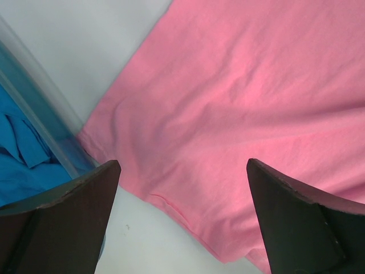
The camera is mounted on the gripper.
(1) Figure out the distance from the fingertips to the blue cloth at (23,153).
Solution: Approximately 0.225 metres.
